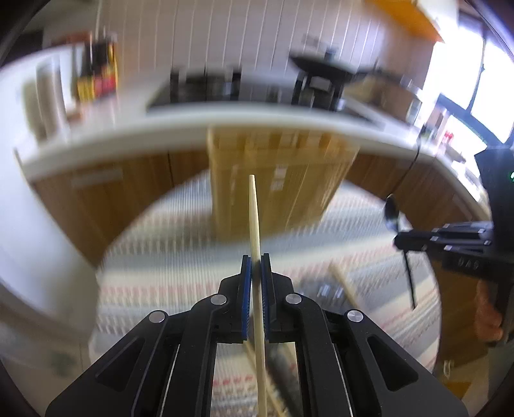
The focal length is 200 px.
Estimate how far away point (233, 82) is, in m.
0.537
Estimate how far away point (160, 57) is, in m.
0.565
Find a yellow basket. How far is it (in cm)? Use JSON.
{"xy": [298, 168], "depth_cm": 21.2}
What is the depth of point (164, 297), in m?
0.216
